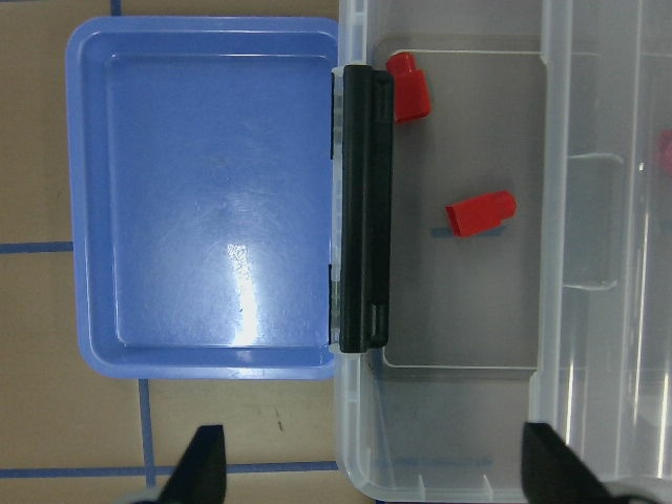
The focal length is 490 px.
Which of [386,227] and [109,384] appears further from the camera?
[109,384]

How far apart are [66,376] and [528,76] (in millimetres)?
549

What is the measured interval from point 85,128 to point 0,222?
0.14 m

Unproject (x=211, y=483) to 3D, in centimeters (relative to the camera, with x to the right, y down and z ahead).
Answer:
(-3.4, 6.2, 12.9)

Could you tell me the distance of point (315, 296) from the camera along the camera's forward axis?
0.49 metres

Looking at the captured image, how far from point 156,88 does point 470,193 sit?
0.32 metres

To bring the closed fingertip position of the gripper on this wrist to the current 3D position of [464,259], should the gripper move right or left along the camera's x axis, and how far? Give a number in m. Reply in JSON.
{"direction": "right", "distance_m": 0.111}

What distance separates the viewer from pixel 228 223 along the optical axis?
1.572 feet

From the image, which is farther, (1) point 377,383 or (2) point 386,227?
(1) point 377,383

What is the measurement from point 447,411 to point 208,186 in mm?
330

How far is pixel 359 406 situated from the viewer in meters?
0.32

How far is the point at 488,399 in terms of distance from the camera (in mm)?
495

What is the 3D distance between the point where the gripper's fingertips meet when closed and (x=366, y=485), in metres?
0.19

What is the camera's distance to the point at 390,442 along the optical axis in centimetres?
50.0

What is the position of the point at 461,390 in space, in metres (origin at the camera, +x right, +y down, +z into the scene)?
(0.123, 0.141, 0.494)

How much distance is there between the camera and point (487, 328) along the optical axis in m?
0.49

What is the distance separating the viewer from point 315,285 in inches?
19.11

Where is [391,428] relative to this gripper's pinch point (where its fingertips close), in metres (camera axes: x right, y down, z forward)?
(0.040, 0.124, 0.338)

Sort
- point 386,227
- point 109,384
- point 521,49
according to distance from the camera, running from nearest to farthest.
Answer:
1. point 386,227
2. point 521,49
3. point 109,384

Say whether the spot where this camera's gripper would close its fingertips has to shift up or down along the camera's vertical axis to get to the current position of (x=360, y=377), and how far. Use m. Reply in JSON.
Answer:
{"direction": "down", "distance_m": 0.024}

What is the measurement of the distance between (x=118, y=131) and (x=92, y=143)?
0.03 meters

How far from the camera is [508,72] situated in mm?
464

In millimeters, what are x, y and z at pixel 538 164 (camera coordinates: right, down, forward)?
(192, -85, 472)

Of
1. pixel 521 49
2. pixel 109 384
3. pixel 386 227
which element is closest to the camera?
pixel 386 227

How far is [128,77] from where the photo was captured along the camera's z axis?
465 millimetres

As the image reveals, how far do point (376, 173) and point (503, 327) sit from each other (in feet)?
0.85
